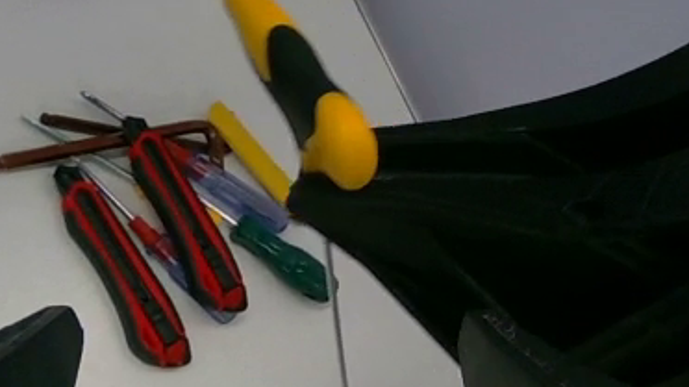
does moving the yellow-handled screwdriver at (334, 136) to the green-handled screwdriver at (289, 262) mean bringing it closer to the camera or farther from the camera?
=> Farther.
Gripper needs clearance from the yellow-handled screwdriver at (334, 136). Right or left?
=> Left.
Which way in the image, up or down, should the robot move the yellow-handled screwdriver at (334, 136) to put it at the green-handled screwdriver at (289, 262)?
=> Down.
